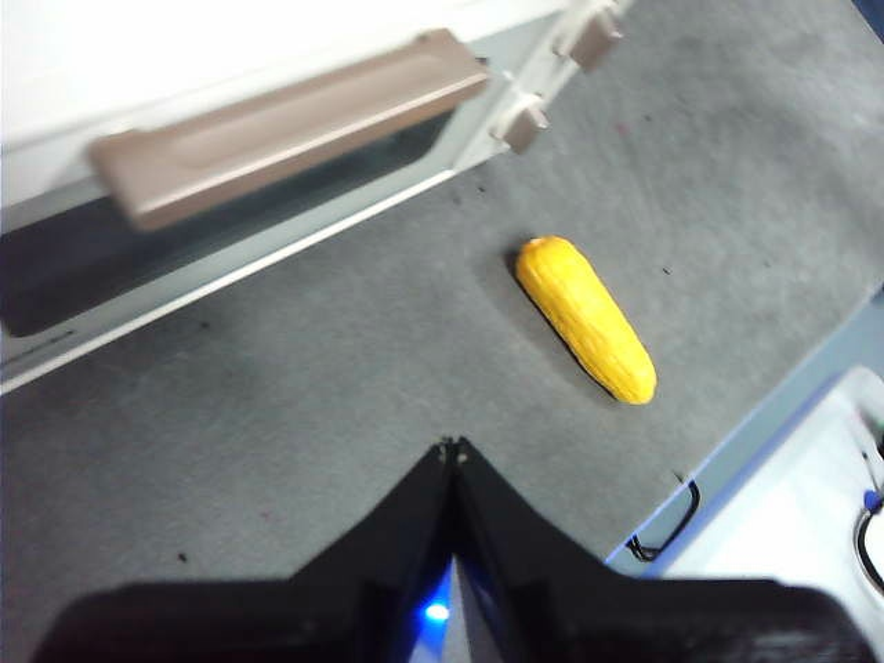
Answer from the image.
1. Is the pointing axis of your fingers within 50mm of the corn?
No.
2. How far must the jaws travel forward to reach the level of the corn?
288mm.
